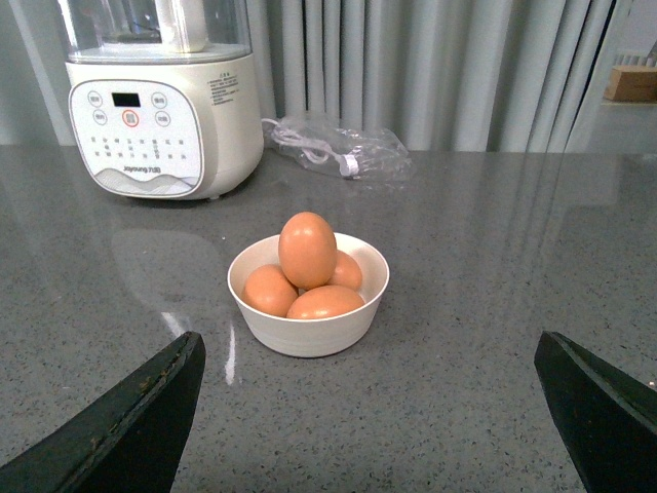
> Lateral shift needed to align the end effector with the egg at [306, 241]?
For the egg at [306, 241]: 2.5 cm to the left.
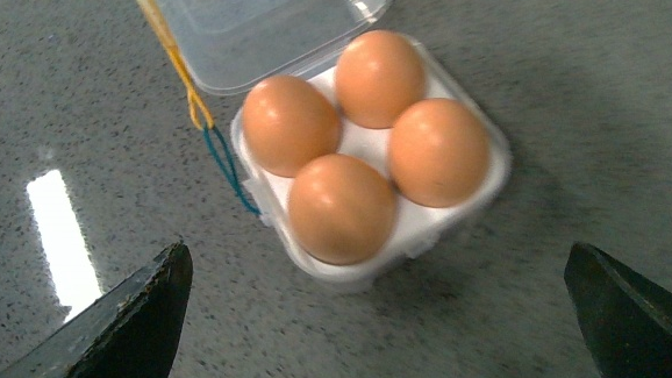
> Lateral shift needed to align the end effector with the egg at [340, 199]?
For the egg at [340, 199]: 0.5 cm to the left.
